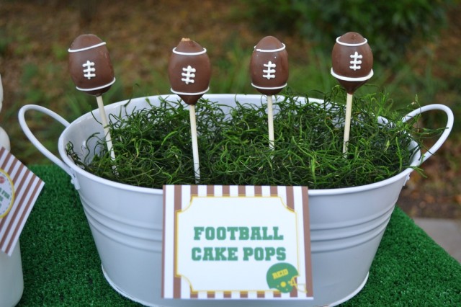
(1) When you look at this picture and think about how far things are from the camera, which would you say is nearer, the point at (59, 177) or the point at (16, 198)?
Solution: The point at (16, 198).
(2) From the printed sign at (235, 243), how far is the white lollipop stick at (194, 142)? Round it. Spell it out.
Solution: Nine centimetres.
(3) So how far away from us is the printed sign at (235, 243) in this picture? Round it. Spell it out.
Solution: Fifty-four centimetres.
